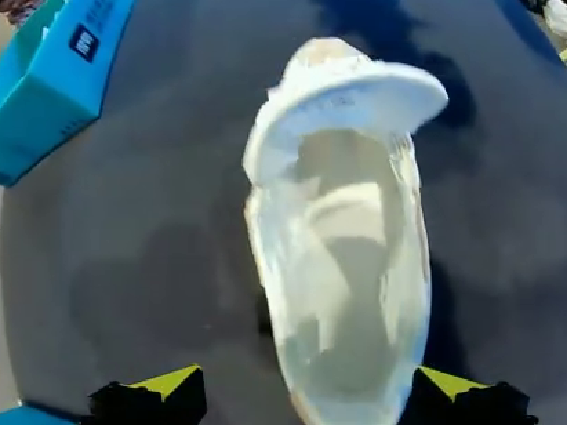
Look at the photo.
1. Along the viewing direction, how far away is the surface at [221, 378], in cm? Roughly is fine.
23 cm
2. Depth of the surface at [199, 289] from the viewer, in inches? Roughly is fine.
10 in
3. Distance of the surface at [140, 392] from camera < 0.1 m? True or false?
true
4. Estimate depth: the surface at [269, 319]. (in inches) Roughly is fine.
9 in
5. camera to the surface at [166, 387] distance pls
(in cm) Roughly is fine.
7 cm
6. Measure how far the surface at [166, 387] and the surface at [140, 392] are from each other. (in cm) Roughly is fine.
1 cm
